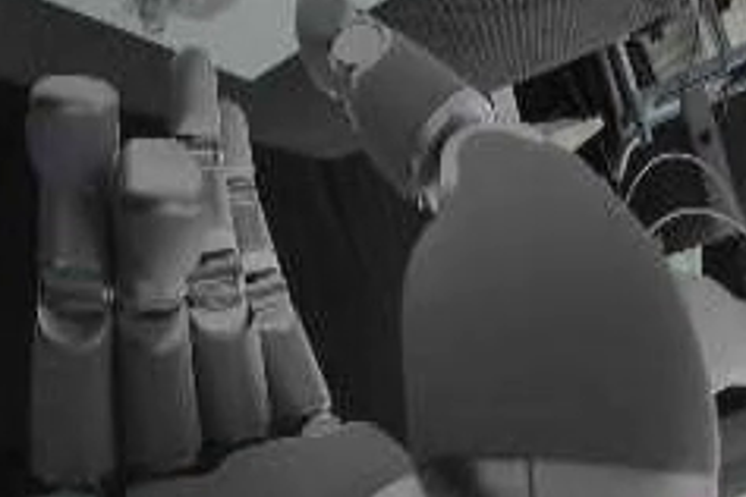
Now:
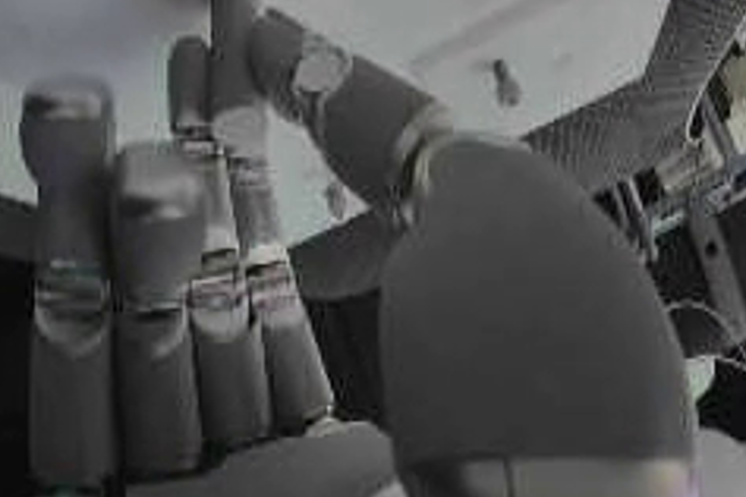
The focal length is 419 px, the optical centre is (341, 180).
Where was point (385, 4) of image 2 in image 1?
out of view
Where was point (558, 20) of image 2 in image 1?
out of view
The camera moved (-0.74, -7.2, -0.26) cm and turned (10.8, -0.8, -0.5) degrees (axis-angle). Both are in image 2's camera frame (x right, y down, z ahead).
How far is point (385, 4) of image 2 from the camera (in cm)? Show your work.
Match in image 1: out of view, so can't triangulate
Depth by eye ~ 16.9 cm
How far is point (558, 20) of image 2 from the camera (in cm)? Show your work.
Match in image 1: out of view, so can't triangulate
Depth by eye ~ 19.3 cm
